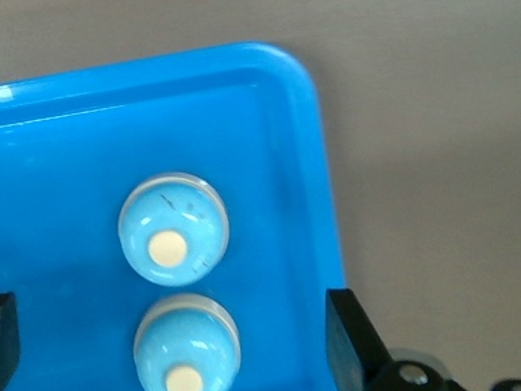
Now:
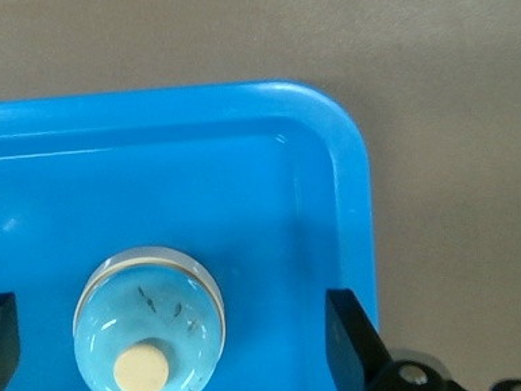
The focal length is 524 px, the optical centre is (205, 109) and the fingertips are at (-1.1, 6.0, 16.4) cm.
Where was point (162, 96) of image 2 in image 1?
[166, 60]
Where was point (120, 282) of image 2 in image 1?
[149, 194]
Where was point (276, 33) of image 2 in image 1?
[246, 9]
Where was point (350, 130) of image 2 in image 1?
[301, 74]
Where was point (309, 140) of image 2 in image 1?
[275, 87]
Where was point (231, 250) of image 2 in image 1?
[228, 177]
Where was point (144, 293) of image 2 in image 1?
[165, 197]
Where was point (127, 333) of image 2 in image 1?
[157, 226]
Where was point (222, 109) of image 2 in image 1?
[210, 67]
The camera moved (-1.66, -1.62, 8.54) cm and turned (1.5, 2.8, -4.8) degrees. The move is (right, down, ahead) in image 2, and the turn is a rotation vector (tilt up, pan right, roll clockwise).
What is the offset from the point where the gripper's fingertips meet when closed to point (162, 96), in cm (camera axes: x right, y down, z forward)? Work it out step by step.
Match in image 1: (166, 60)
Lens distortion: small
Without the rotation = (166, 60) rotated by (-1.5, -2.8, 4.8) degrees = (144, 69)
Disparity in y = 69 − 96 = -27 px
Pixels from centre = 69 − 109 = -40 px
Depth = (focal length × move down − pixels from centre × move ahead) ÷ disparity = (524 × (-1.62) − (-40) × 8.54) ÷ (-27) = (-848.88 − (-341.6)) ÷ (-27) = -507.28 ÷ (-27) = 18.8 cm
Right of the camera = (x − centre x) × depth ÷ focal length = (162 − 205) × 18.8 ÷ 524 = -1.5 cm
Down from the camera = (y − centre y) × depth ÷ focal length = (96 − 109) × 18.8 ÷ 524 = -0.5 cm
From the fingertips = (right, down, depth) − fingertips = (-1.5, -0.5, 18.8) − (-1.1, 6.0, 16.4) = (-0.4, -6.5, 2.4) cm
Between the fingers? no
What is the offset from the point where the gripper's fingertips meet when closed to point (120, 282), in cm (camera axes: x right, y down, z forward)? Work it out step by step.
Match in image 1: (149, 194)
Lens distortion: small
Without the rotation = (149, 194) rotated by (-1.5, -2.8, 4.8) degrees = (115, 203)
Disparity in y = 203 − 282 = -79 px
Pixels from centre = 203 − 109 = 94 px
Depth = (focal length × move down − pixels from centre × move ahead) ÷ disparity = (524 × (-1.62) − 94 × 8.54) ÷ (-79) = (-848.88 − 802.76) ÷ (-79) = -1651.64 ÷ (-79) = 20.9 cm
Right of the camera = (x − centre x) × depth ÷ focal length = (120 − 205) × 20.9 ÷ 524 = -3.4 cm
Down from the camera = (y − centre y) × depth ÷ focal length = (282 − 109) × 20.9 ÷ 524 = 6.9 cm
From the fingertips = (right, down, depth) − fingertips = (-3.4, 6.9, 20.9) − (-1.1, 6.0, 16.4) = (-2.3, 0.9, 4.5) cm
Between the fingers? no
